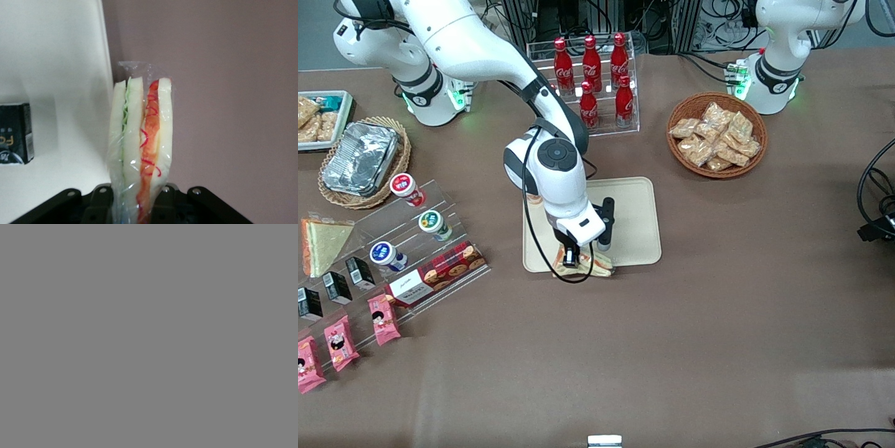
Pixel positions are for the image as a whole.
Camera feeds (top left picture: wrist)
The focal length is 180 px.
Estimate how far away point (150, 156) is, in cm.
11.9
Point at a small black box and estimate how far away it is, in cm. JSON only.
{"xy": [15, 133], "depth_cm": 20.7}
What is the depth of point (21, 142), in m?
0.210
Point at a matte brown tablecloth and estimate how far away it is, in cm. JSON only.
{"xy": [233, 93], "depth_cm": 30.5}
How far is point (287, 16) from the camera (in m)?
0.315
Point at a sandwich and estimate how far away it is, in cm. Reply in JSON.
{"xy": [141, 152], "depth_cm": 12.0}
